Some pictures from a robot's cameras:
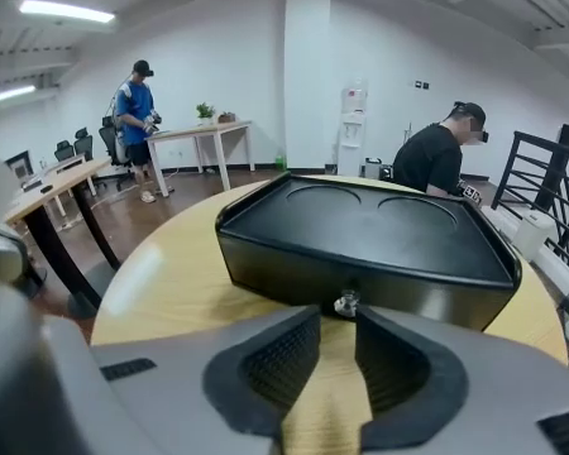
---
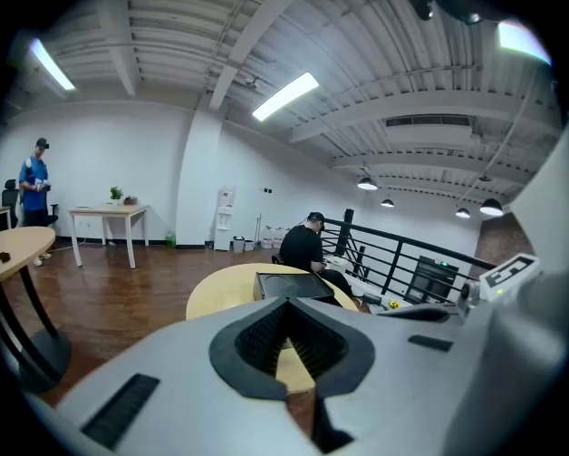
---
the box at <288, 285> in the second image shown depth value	0.43 metres
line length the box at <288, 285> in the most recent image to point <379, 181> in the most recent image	5.57 metres
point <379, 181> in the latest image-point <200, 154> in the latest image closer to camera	point <200, 154> in the latest image
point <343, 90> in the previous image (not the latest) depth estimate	2.03 metres
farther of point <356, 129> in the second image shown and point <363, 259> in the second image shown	point <363, 259> in the second image shown
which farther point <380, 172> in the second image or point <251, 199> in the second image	point <380, 172> in the second image
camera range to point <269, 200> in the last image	3.21 metres
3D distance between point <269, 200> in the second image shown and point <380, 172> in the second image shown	3.94 metres
